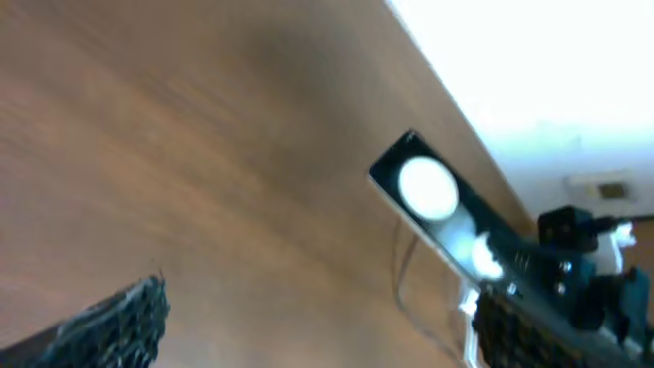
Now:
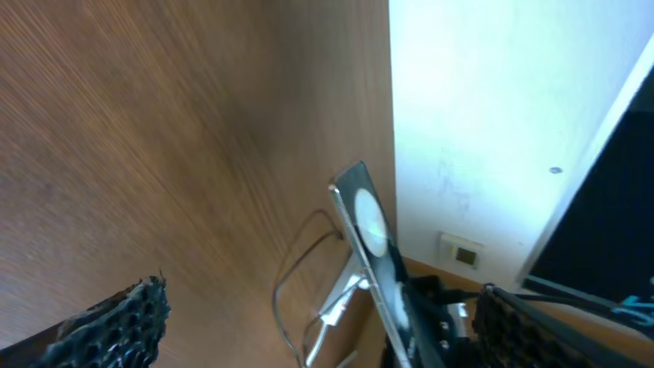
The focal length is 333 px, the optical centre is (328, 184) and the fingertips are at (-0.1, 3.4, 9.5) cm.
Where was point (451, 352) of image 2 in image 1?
[569, 296]
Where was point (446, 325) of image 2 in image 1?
[568, 265]
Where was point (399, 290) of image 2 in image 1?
[482, 243]
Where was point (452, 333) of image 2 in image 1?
[577, 273]
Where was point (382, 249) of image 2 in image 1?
[450, 210]
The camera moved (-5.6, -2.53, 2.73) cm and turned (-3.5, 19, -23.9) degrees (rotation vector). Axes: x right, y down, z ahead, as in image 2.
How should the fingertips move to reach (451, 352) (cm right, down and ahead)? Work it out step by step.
Match in image 1: (569, 296)
Lens distortion: small
Corrected for the turn = (569, 296) rotated by (3.5, -19, 23.9) degrees = (380, 314)
Disparity in x = 380 − 451 = -71 px
Pixels from centre = 380 − 328 = 52 px
Depth = (focal length × move right − pixels from centre × move ahead) / disparity = (333 × (-5.6) − 52 × 2.73) / (-71) = (-1864.8 − 141.96) / (-71) = -2006.76 / (-71) = 28.3 cm
Right of the camera = (x − centre x) × depth / focal length = (451 − 328) × 28.3 / 333 = 10.5 cm
Down from the camera = (y − centre y) × depth / focal length = (352 − 184) × 28.3 / 333 = 14.3 cm
Offset = (right, down, depth) − fingertips = (10.5, 14.3, 28.3) − (-0.1, 3.4, 9.5) = (10.6, 10.9, 18.8) cm
Between the fingers? no
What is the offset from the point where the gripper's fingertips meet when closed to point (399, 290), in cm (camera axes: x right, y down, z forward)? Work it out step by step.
Match in image 1: (482, 243)
Lens distortion: small
Corrected for the turn = (482, 243) rotated by (3.5, -19, 23.9) degrees = (335, 249)
Disparity in x = 335 − 399 = -64 px
Pixels from centre = 335 − 328 = 7 px
Depth = (focal length × move right − pixels from centre × move ahead) / disparity = (333 × (-5.6) − 7 × 2.73) / (-64) = (-1864.8 − 19.11) / (-64) = -1883.91 / (-64) = 29.4 cm
Right of the camera = (x − centre x) × depth / focal length = (399 − 328) × 29.4 / 333 = 6.3 cm
Down from the camera = (y − centre y) × depth / focal length = (290 − 184) × 29.4 / 333 = 9.4 cm
Offset = (right, down, depth) − fingertips = (6.3, 9.4, 29.4) − (-0.1, 3.4, 9.5) = (6.4, 6.0, 19.9) cm
Between the fingers? no
